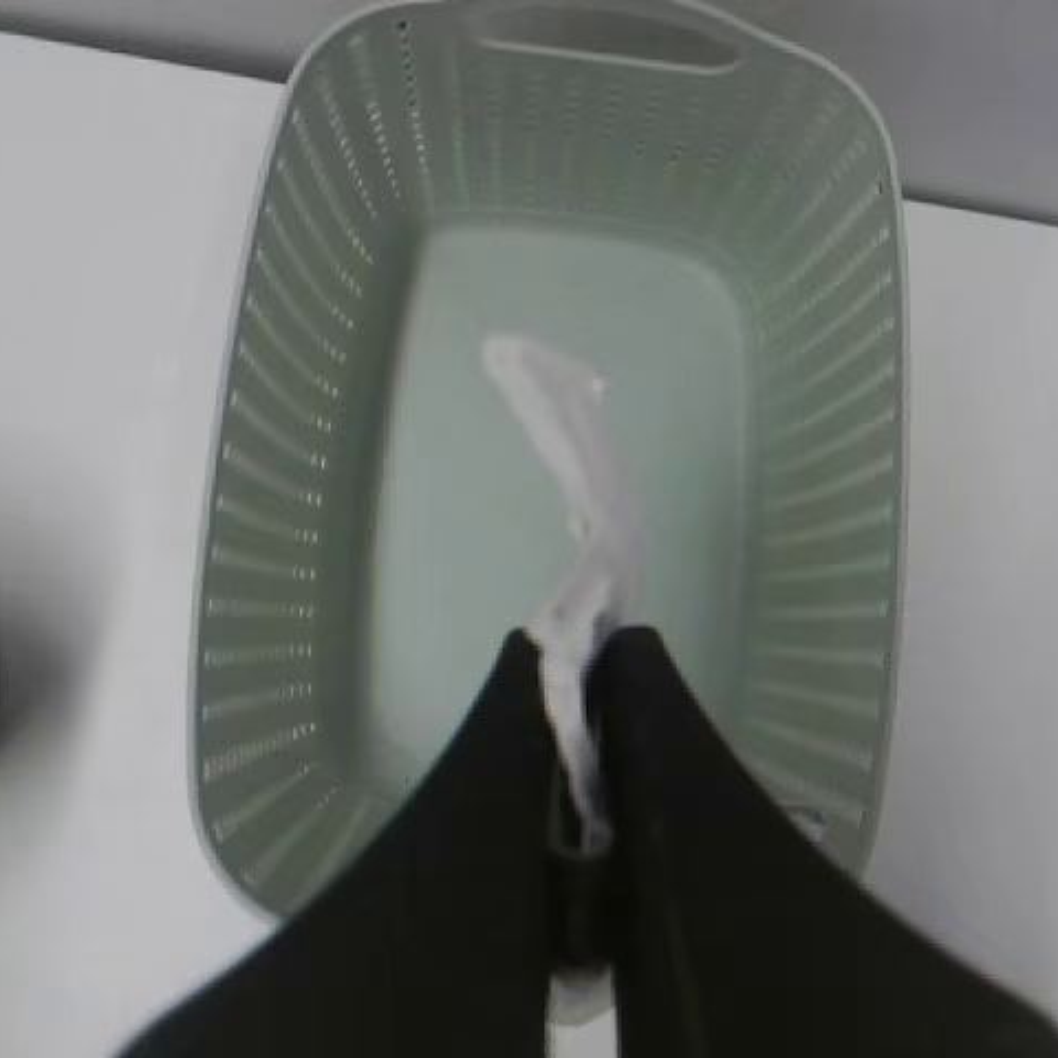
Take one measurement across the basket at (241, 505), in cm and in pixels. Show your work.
Real span ≈ 16.4 cm
Edge pixels: (210, 459), (902, 459)
Span in the image = 902 − 210 = 692 px
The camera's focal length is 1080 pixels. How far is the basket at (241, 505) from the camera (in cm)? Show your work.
Distance = focal length × real span / span in the image = 1080 × 16.4 / 692 = 25.6 cm
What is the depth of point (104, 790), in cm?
29.4
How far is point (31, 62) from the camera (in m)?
0.329
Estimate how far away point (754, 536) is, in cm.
32.3
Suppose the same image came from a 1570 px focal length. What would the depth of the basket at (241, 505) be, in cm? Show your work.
Distance = focal length × real span / span in the image = 1570 × 16.4 / 692 = 37.2 cm
